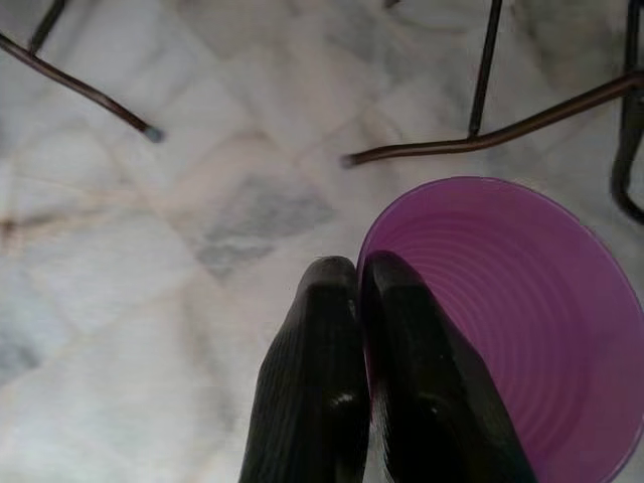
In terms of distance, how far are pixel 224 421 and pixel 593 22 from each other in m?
1.10

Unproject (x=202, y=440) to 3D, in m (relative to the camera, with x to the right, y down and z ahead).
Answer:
(-0.195, 0.312, 0.642)

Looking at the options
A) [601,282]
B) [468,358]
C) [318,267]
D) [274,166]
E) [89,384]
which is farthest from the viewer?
[274,166]

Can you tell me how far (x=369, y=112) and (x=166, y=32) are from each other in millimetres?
475

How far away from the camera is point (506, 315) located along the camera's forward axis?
131 millimetres

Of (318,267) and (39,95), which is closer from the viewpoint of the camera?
(318,267)

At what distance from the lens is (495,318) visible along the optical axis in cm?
13.3

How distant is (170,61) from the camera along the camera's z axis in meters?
0.86

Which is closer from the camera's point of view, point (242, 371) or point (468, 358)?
point (468, 358)

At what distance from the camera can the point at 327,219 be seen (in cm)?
78.1

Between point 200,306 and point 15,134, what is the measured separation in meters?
0.54

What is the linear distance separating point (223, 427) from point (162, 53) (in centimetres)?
75.2

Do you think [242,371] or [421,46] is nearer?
[242,371]

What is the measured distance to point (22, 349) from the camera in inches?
27.19

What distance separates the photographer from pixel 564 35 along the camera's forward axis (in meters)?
0.89

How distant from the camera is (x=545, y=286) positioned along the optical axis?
0.407 ft

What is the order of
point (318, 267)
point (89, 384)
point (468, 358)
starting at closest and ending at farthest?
1. point (468, 358)
2. point (318, 267)
3. point (89, 384)

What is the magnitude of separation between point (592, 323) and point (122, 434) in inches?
28.20

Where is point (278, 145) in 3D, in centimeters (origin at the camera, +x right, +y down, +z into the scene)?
(-9.7, -19.4, 82.3)

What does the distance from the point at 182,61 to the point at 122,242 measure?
40.2 centimetres

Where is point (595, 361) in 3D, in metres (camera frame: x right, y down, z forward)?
(0.070, 0.031, 0.107)

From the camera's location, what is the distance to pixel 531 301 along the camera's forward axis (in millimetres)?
127

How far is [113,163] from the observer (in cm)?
81.1
